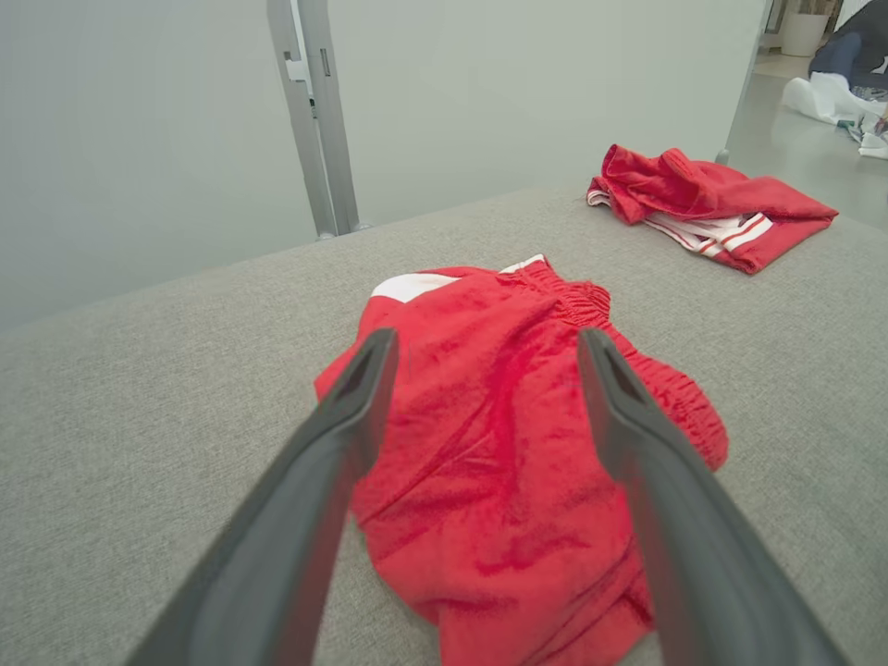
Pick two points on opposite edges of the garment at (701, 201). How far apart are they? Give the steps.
True size ≈ 19.9 cm
Endpoints: (603, 163), (800, 241)
Apparent size = √((800 - 603)² + (241 - 163)²) = 212 px
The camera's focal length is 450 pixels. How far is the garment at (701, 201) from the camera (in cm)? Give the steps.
Distance = focal length · true size / apparent size = 450 · 19.9 / 212 = 42.2 cm
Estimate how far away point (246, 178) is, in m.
0.64
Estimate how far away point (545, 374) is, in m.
0.18
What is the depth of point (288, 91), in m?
0.62
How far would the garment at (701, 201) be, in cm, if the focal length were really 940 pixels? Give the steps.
Distance = focal length · true size / apparent size = 940 · 19.9 / 212 = 88.2 cm
